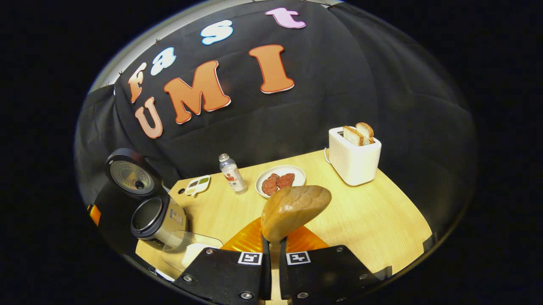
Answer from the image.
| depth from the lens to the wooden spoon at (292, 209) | 7 cm |
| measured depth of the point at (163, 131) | 64 cm |
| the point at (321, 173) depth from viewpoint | 51 cm |
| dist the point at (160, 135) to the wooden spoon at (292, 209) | 95 cm |
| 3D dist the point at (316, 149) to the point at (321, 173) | 24 cm |
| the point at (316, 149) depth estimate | 71 cm |
